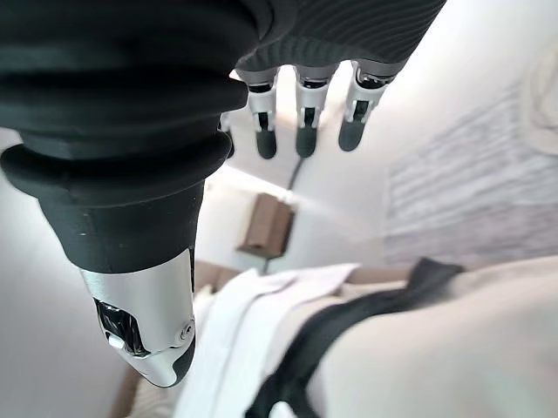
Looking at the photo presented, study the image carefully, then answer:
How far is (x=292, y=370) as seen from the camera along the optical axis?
55.5 cm

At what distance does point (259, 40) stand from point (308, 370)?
569 millimetres

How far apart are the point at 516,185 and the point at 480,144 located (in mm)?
201

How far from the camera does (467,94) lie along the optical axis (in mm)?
958

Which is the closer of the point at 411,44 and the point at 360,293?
the point at 411,44

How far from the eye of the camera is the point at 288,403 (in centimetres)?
49.3

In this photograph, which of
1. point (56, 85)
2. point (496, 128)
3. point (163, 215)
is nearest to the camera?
point (56, 85)

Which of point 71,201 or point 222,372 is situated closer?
point 71,201

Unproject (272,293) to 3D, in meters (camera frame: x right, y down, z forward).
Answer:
(0.021, 0.280, 1.061)

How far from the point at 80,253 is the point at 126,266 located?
0.40 inches

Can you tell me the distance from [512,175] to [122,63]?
962 mm

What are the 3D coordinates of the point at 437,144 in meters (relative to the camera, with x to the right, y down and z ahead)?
(0.629, -0.289, 1.016)

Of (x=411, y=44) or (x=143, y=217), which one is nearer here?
(x=143, y=217)

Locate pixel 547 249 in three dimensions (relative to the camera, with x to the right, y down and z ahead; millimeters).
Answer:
(615, 60, 596)

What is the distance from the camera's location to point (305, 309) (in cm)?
73.9

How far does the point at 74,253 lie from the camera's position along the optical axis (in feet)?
0.210

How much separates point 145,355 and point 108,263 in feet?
0.141

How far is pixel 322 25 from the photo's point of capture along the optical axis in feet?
0.251

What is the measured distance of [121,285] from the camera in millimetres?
69

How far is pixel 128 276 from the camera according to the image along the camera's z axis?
68 mm

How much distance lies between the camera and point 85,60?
0.041 m

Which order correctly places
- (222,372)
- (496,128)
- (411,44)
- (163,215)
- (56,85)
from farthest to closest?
(222,372)
(496,128)
(411,44)
(163,215)
(56,85)
